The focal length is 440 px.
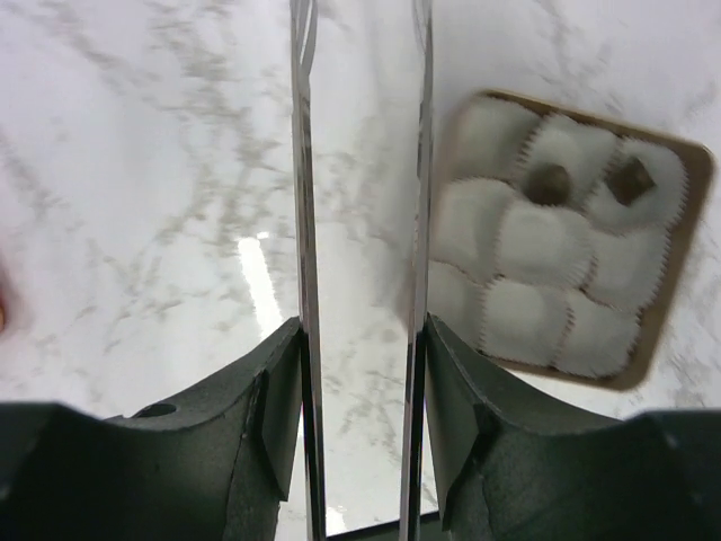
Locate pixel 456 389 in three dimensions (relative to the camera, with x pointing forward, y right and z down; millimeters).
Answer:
(90, 18, 24)

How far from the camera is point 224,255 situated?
34.6cm

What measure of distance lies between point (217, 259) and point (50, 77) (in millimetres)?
178

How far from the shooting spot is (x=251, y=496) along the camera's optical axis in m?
0.079

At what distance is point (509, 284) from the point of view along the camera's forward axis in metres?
0.332

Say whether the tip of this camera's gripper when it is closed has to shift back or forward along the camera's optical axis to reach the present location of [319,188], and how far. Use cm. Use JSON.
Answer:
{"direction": "forward", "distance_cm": 19.3}

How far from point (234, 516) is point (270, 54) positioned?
326 millimetres

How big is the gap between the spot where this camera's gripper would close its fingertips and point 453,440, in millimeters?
61

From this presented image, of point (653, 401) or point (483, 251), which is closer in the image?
point (483, 251)

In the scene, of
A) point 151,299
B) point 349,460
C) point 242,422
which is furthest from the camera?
point 349,460

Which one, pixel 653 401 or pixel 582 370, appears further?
pixel 653 401

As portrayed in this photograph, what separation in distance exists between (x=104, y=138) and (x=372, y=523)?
1.267ft

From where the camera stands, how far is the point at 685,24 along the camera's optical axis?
33.7cm

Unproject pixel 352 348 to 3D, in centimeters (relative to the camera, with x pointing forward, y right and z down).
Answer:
(36.3, -1.2, 6.3)

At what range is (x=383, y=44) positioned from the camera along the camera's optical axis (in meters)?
0.328

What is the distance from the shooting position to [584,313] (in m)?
0.336

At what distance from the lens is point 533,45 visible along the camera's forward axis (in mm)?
334

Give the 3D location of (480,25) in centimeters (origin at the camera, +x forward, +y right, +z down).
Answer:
(32.9, 8.6, -18.6)

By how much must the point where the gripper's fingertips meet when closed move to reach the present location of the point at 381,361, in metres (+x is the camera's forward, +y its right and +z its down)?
(0.217, 0.014, 0.055)

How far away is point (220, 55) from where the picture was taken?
32.4 centimetres

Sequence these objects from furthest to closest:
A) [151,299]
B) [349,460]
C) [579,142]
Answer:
[349,460]
[151,299]
[579,142]

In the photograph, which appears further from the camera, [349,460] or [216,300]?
[349,460]

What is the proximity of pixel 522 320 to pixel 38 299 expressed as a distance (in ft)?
1.241

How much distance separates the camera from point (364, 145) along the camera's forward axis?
0.339 m

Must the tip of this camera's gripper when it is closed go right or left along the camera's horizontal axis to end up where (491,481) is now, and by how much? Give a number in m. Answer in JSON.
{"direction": "right", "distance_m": 0.020}

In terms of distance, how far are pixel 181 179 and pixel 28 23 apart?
0.490 feet

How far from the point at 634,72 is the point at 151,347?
0.440 meters
